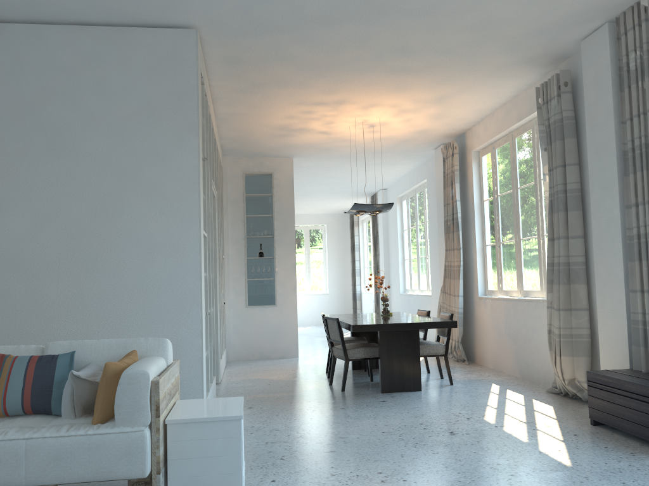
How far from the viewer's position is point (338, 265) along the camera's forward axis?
16.4m

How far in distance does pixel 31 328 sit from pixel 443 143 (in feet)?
20.7

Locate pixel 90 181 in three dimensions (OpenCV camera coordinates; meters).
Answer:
(-1.78, -0.53, 4.29)

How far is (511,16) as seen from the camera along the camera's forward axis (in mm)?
4474

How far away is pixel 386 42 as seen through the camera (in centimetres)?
488

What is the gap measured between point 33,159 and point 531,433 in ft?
13.9

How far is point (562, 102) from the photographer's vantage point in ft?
17.0

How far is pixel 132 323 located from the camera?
14.0 ft

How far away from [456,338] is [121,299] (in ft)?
16.4

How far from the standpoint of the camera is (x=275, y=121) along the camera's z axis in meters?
7.14

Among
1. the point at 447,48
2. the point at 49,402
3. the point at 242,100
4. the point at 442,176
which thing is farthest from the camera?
the point at 442,176

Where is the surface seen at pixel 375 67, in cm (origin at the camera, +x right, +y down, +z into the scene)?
(49, -177, 545)

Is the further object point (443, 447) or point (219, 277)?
point (219, 277)

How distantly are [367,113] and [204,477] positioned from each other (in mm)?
5118

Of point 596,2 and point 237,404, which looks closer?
point 237,404

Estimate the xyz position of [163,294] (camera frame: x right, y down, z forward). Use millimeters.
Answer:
(-1231, 341, 4306)

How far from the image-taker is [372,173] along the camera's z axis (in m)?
10.7

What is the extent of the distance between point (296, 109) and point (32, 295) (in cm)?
370

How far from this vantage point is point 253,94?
6110mm

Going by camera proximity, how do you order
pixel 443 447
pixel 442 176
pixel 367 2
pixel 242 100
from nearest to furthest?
pixel 443 447 < pixel 367 2 < pixel 242 100 < pixel 442 176

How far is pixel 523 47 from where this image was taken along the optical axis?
5.08 metres

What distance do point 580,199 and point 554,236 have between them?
16.9 inches

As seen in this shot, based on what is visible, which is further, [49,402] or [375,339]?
[375,339]
